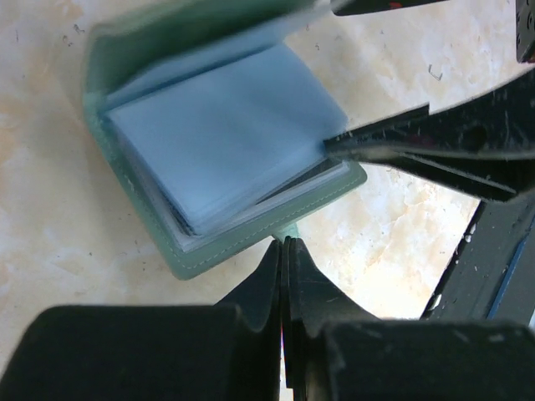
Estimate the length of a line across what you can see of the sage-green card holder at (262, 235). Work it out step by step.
Actual size ≈ 10.6 cm
Edge pixels: (102, 152), (343, 114)
Apparent size = sqrt((343 - 102)^2 + (152 - 114)^2) = 244 px
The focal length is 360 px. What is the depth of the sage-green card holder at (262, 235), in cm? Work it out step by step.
Distance = focal length * actual size / apparent size = 360 * 10.6 / 244 = 15.6 cm
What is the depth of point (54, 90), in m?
0.146
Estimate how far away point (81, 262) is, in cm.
15.2
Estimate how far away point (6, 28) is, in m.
0.138
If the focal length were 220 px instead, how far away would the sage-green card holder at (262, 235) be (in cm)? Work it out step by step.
Distance = focal length * actual size / apparent size = 220 * 10.6 / 244 = 9.6 cm
